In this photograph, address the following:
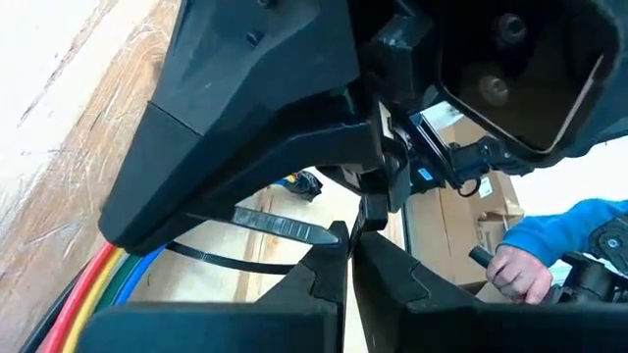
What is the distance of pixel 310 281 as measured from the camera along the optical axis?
0.211ft

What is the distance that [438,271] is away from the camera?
98.43 inches

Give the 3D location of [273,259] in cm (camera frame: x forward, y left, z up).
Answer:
(21.7, 2.9, -5.5)

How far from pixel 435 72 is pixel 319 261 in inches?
2.73

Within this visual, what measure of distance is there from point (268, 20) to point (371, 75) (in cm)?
3.6

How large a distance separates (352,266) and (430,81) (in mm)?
63

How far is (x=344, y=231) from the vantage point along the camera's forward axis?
0.313 ft

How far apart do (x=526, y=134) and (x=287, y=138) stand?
67 mm

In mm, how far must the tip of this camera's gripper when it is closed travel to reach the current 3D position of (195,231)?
104

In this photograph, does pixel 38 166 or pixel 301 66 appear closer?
pixel 301 66

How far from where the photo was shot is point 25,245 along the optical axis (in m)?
0.119

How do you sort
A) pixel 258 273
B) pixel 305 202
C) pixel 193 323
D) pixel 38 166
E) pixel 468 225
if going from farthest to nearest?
pixel 468 225 → pixel 305 202 → pixel 258 273 → pixel 38 166 → pixel 193 323

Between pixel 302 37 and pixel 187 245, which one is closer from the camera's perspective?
pixel 302 37

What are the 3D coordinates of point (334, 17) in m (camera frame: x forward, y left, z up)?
(0.071, -0.004, 0.036)

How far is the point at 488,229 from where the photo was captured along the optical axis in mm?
2634

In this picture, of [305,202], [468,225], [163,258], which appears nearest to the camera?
[163,258]

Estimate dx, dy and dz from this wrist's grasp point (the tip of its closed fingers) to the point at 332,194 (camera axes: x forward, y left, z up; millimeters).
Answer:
(194, -5, 5)

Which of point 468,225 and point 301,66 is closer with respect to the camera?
point 301,66

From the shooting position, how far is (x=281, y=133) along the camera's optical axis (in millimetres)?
97

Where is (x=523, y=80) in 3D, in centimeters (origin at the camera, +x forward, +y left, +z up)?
(8.1, -5.4, 2.6)

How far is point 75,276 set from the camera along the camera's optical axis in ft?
0.421

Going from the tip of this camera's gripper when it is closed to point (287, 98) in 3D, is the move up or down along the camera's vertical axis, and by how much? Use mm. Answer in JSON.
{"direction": "up", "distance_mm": 40}

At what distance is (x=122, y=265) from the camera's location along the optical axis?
138 mm

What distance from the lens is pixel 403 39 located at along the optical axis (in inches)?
3.36

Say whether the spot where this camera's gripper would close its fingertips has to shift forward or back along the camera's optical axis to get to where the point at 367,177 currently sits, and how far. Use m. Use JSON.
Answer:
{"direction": "forward", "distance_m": 0.025}

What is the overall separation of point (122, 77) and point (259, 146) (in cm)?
12.6

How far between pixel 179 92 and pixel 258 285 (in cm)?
14.7
